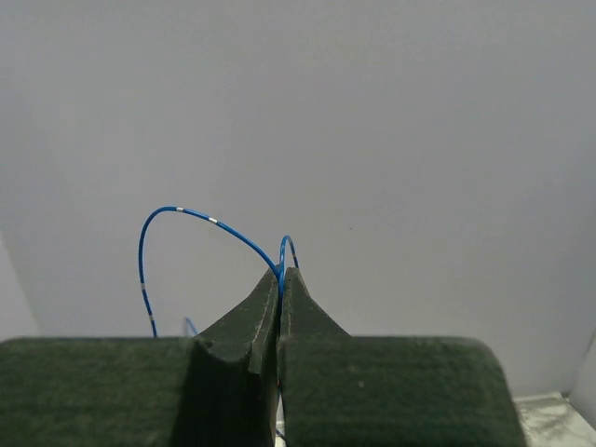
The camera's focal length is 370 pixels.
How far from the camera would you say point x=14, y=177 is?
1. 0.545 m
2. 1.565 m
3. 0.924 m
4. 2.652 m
1
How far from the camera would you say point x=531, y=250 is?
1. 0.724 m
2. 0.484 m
1
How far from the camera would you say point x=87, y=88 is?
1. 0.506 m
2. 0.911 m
1
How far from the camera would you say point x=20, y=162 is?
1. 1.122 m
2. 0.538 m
2
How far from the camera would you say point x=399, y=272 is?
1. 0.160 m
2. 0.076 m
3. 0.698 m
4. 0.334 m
3
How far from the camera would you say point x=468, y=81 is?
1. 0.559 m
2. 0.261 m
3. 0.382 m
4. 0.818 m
1
